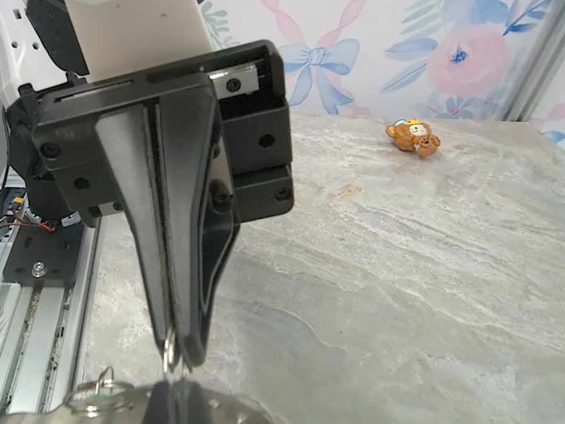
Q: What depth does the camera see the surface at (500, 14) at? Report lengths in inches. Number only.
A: 30.8
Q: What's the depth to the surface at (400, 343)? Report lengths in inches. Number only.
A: 17.1
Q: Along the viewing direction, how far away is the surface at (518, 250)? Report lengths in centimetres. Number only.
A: 57.3
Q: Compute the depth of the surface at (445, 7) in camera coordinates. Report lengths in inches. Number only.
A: 29.5
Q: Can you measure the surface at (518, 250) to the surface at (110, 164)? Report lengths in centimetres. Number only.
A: 54.3
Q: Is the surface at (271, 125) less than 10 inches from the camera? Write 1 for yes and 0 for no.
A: 1
